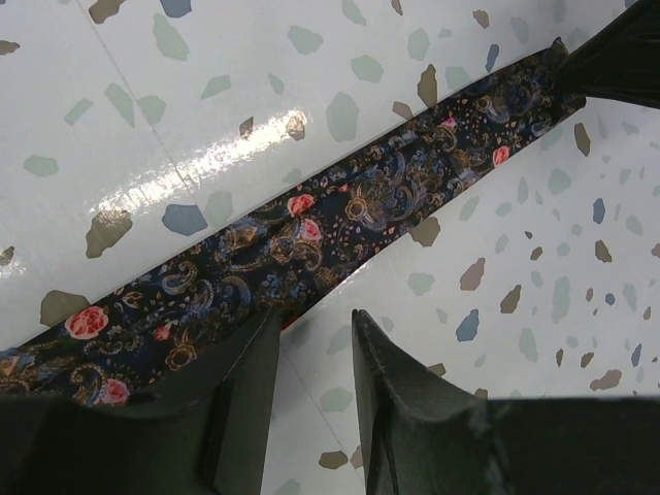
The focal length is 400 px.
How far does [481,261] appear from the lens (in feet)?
0.683

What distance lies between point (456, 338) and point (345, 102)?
0.413 feet

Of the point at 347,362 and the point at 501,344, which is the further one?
the point at 501,344

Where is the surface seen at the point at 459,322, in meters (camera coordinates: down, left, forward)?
(0.036, -0.062, 0.204)

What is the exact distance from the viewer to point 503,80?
0.663ft

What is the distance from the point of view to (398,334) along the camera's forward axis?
0.188 m

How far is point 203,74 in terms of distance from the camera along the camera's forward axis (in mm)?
150

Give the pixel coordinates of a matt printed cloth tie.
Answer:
(310, 237)

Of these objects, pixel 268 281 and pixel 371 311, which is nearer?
pixel 268 281

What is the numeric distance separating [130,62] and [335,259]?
0.103 meters

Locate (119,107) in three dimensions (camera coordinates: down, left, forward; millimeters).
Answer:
(-50, 76, 139)

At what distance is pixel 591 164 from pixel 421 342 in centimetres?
15.8

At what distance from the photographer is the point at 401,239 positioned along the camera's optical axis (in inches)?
7.40

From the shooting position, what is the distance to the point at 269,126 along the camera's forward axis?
0.527ft

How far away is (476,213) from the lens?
206mm

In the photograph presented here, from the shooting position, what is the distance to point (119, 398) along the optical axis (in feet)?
0.429

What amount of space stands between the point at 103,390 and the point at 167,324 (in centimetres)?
2.8
